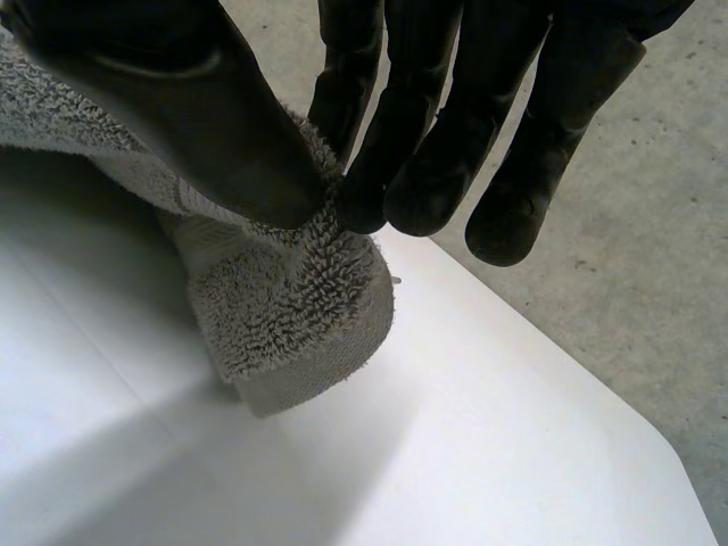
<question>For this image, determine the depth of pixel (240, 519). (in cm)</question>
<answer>Roughly 16.3 centimeters.</answer>
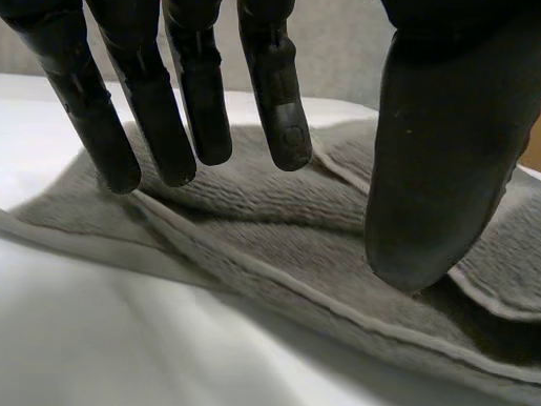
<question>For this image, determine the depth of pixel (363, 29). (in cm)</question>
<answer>Roughly 88.5 centimeters.</answer>
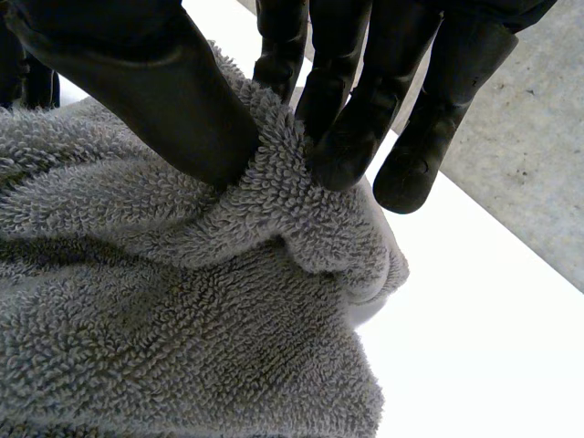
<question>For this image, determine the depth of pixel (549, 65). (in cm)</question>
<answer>Roughly 49.7 centimeters.</answer>
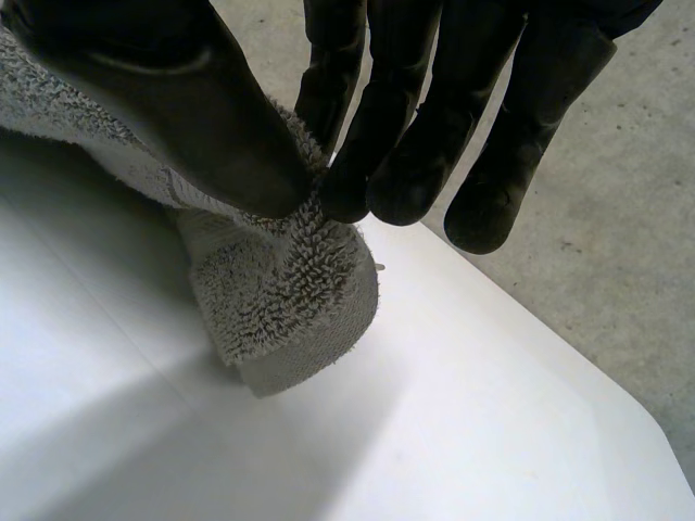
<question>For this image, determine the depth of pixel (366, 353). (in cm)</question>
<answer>Roughly 28.2 centimeters.</answer>
